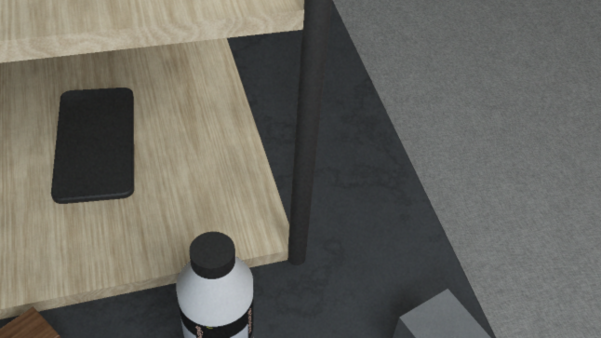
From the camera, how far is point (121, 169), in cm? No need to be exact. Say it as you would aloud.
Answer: Sixty-three centimetres
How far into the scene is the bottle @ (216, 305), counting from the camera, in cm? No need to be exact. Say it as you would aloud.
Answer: Forty-five centimetres
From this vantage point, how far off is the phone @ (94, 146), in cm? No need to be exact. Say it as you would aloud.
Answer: Sixty-five centimetres
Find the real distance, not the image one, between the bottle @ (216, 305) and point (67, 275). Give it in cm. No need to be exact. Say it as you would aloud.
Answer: Eighteen centimetres
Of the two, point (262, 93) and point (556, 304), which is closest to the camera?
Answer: Point (262, 93)
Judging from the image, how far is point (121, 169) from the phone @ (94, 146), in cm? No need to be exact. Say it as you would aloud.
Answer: Four centimetres
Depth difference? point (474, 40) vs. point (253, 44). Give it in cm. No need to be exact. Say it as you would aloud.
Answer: One hundred fifty-two centimetres
